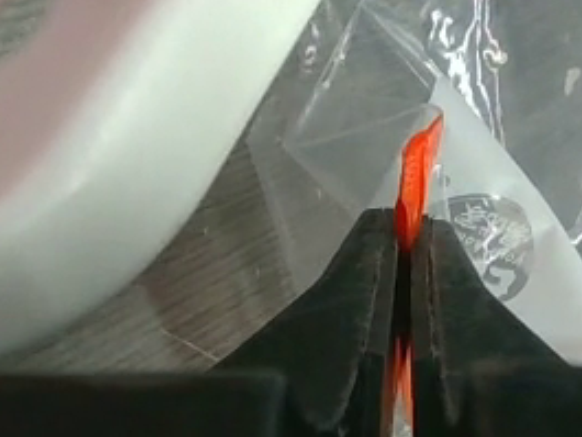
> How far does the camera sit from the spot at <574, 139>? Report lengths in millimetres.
277 mm
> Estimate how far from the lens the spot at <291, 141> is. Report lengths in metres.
0.174 m
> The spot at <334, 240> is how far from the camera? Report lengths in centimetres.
18.8 cm
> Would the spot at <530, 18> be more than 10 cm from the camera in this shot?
Yes
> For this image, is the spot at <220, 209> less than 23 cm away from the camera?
Yes
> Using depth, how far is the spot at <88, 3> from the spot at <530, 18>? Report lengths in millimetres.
215 mm
